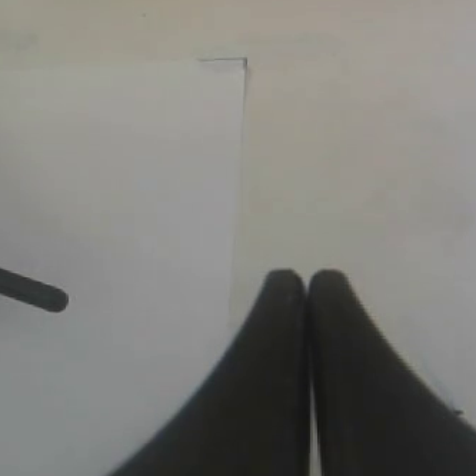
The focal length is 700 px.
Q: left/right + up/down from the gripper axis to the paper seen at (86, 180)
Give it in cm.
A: left by 11.4; down by 8.7
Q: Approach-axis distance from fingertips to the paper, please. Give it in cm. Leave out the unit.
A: 26.2
